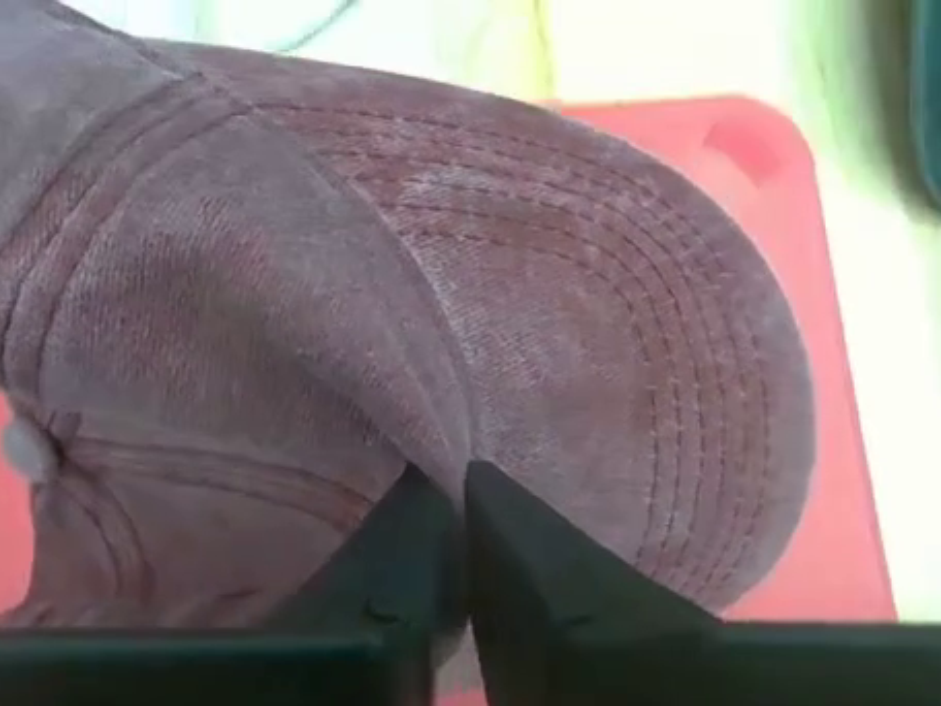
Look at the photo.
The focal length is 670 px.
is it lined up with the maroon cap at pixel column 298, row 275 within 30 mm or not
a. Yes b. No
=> b
